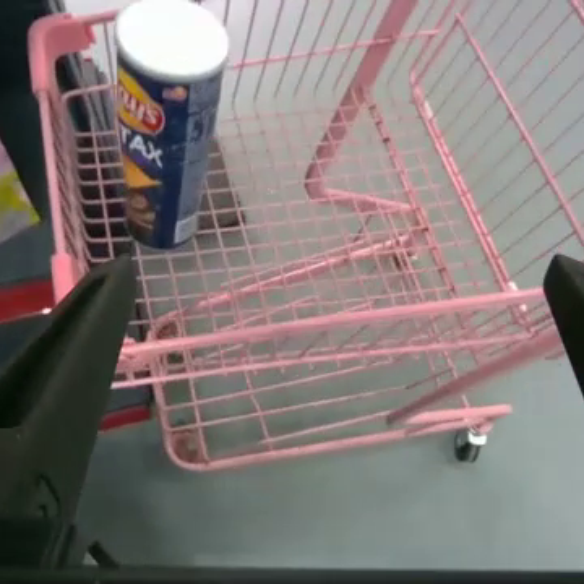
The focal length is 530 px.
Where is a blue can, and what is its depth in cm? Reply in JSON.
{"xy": [166, 122], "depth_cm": 33.7}
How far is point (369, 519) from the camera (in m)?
0.987
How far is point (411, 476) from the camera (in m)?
1.020
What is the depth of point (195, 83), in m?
0.313
